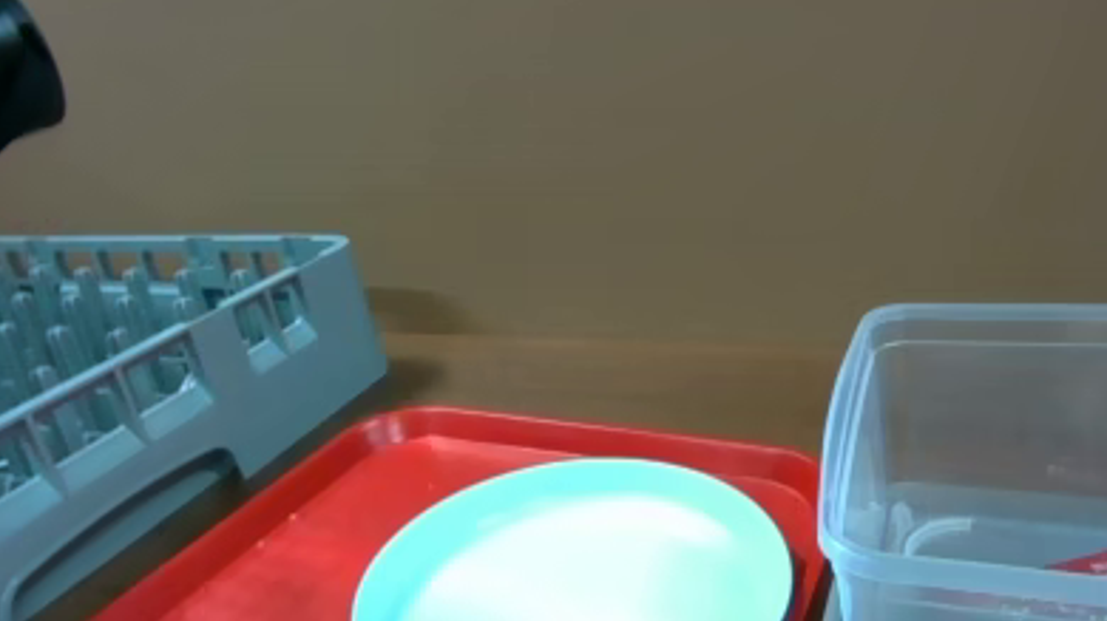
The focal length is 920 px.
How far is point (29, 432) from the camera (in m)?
0.421
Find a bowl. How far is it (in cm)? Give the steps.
Position in the image: (571, 602)
Edges: (353, 609), (784, 609)
Apparent size = 784 - 353 = 431 px
Actual size ≈ 18.0 cm
Distance from the camera = focal length * actual size / apparent size = 920 * 18.0 / 431 = 38.4 cm
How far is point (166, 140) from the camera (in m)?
0.736
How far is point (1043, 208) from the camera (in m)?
0.534
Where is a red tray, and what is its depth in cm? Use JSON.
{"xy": [231, 616], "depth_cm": 42.2}
